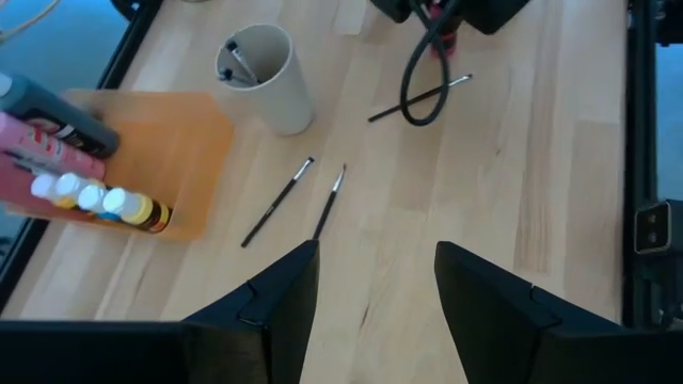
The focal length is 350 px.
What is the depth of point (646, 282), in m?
0.316
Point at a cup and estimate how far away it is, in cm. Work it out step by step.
Location: (279, 96)
Edge pixels: (231, 35), (313, 112)
Size in pixels = sqrt((313 - 231)^2 + (112 - 35)^2) = 112 px
Actual size ≈ 12.6 cm
Depth = focal length * actual size / size in pixels = 350 * 12.6 / 112 = 39.4 cm
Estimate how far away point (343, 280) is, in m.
0.382
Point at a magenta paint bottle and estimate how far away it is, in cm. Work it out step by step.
Location: (53, 158)
Edge pixels: (39, 170), (55, 138)
Size in pixels = sqrt((55 - 39)^2 + (170 - 138)^2) = 36 px
Actual size ≈ 4.6 cm
Depth = focal length * actual size / size in pixels = 350 * 4.6 / 36 = 44.7 cm
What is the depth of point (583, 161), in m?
0.372
